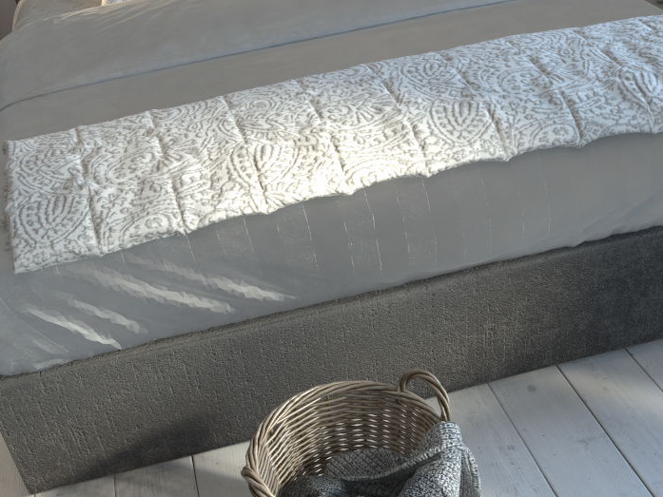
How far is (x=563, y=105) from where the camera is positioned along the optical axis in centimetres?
152

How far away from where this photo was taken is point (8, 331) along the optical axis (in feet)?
4.55

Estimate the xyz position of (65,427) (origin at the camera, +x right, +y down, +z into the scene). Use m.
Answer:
(-0.49, 0.33, 1.51)

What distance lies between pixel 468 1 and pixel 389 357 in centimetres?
97

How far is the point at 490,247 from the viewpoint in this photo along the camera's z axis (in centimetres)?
149

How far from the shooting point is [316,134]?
58.1 inches

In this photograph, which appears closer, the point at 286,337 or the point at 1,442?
the point at 286,337

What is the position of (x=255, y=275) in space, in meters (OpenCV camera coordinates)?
(-0.13, 0.05, 1.43)

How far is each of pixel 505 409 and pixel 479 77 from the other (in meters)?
0.66

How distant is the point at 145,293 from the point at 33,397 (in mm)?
289

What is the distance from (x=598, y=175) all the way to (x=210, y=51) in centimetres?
95

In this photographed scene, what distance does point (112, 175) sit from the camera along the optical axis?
1.44 meters

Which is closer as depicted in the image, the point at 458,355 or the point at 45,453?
the point at 45,453

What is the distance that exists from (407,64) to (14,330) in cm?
88

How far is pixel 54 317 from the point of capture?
1.39m

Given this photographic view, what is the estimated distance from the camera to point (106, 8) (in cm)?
231

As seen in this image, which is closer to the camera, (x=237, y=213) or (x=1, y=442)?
(x=237, y=213)

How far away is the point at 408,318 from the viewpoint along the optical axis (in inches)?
62.0

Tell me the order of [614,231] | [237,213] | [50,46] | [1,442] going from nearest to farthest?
[237,213]
[614,231]
[1,442]
[50,46]

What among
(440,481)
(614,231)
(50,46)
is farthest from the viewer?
(50,46)

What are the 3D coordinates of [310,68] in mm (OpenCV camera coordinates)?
(-46, -387, 1829)

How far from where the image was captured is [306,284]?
147cm

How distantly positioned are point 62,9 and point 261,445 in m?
1.71
